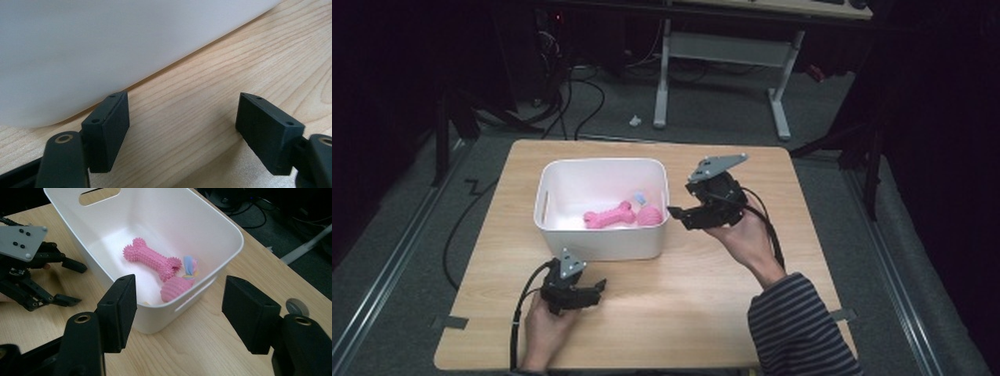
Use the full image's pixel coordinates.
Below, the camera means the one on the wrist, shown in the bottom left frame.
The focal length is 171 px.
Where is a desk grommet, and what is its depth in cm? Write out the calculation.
Pixel: (294, 305)
Edges: (286, 304), (308, 309)
Span in pixels = √((308 - 286)² + (309 - 304)²) = 23 px
Actual span ≈ 4.5 cm
Distance from the camera = focal length · actual span / span in pixels = 171 · 4.5 / 23 = 33.5 cm
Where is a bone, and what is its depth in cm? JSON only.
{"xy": [153, 260], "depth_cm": 33.0}
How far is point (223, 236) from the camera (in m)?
0.26
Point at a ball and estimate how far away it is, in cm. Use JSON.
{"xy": [175, 289], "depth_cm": 27.9}
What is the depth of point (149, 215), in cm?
37.7
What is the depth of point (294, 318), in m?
0.07
